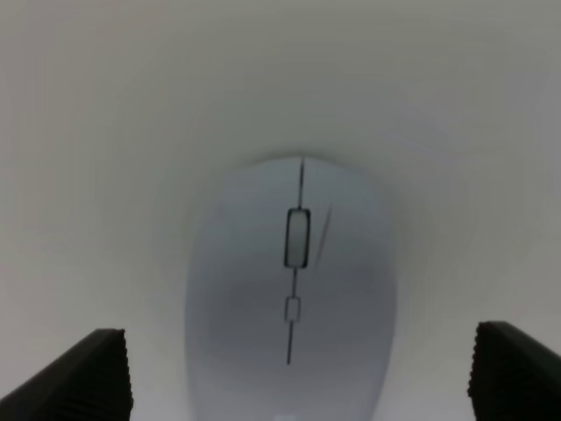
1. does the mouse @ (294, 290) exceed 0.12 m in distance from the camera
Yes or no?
yes
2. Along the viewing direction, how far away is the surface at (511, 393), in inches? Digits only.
3.9
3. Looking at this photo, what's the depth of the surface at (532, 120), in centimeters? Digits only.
16.1
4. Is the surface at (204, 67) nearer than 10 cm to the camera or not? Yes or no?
no
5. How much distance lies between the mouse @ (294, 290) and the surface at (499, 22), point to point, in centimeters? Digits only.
10.0
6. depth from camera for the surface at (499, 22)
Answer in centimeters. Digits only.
15.7
